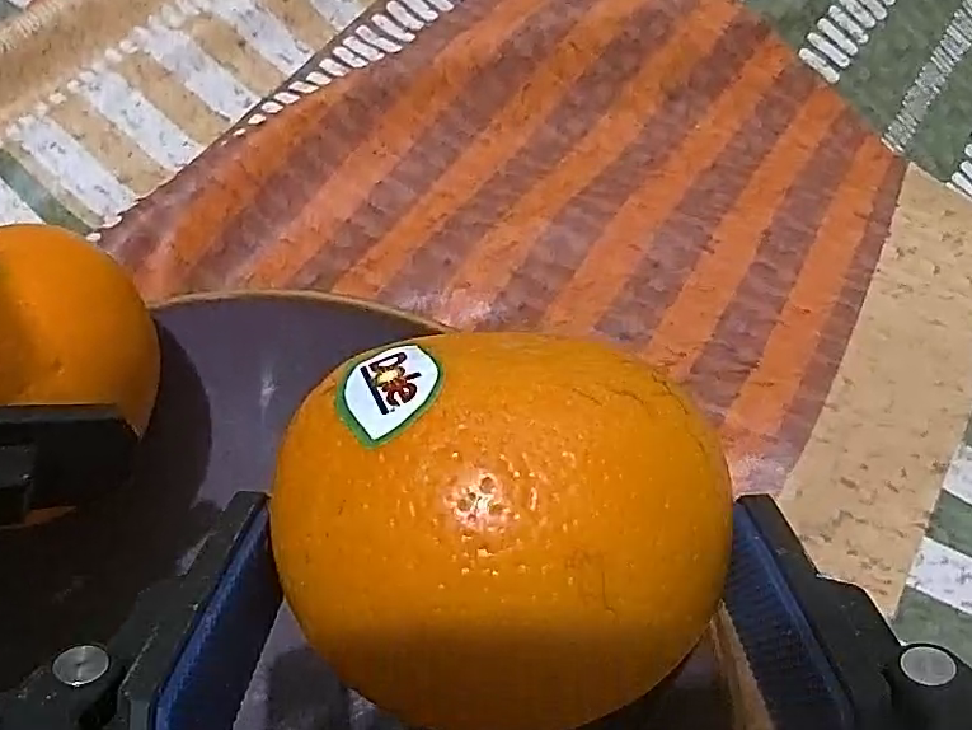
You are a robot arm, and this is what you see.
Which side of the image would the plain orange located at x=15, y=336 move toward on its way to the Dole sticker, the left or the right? right
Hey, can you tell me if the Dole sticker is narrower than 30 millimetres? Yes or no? yes
